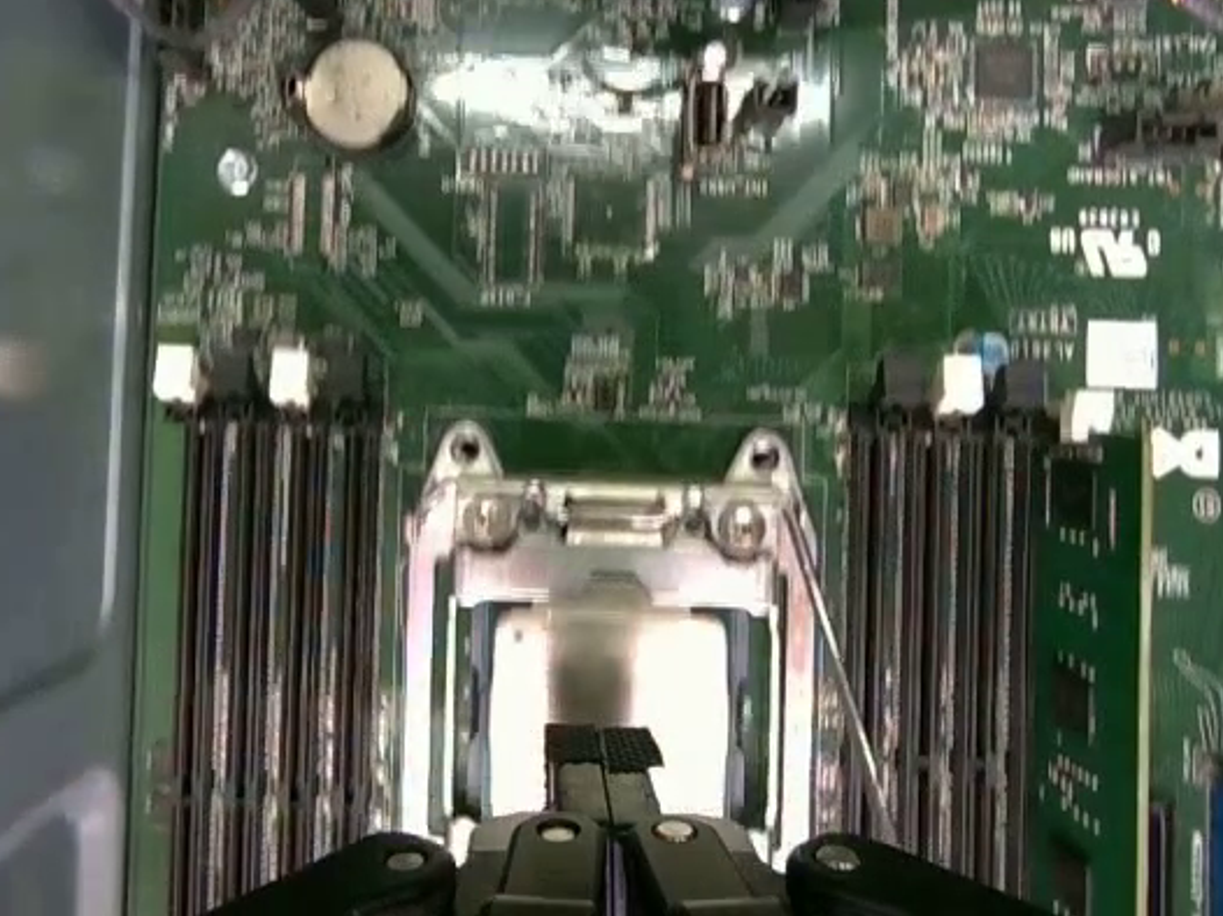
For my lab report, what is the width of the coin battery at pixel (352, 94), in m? 0.020
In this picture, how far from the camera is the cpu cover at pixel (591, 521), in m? 0.168
